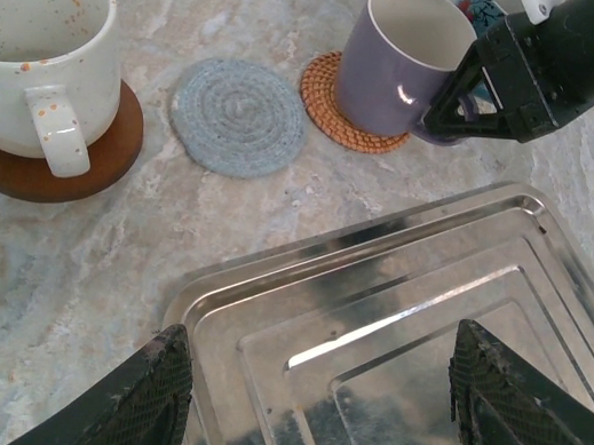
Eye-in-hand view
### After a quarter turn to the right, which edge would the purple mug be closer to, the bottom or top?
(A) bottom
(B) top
(A)

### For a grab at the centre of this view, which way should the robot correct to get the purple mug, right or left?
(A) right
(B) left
(A)

